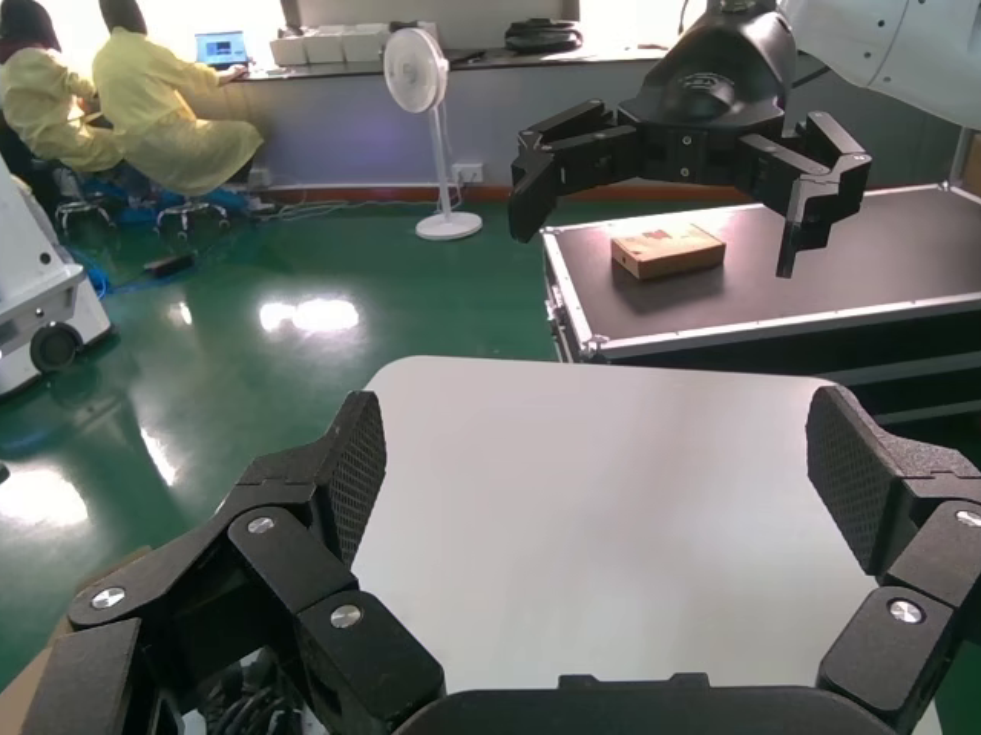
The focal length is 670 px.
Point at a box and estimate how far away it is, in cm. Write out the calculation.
Pixel: (666, 251)
Endpoints: (615, 261), (721, 241)
Span in the image = √((721 - 615)² + (261 - 241)²) = 108 px
Physical span ≈ 27.9 cm
Distance from the camera = focal length × physical span / span in the image = 670 × 27.9 / 108 = 173.1 cm
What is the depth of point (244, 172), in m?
3.723
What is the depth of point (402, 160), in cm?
366.2
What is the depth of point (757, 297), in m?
1.575
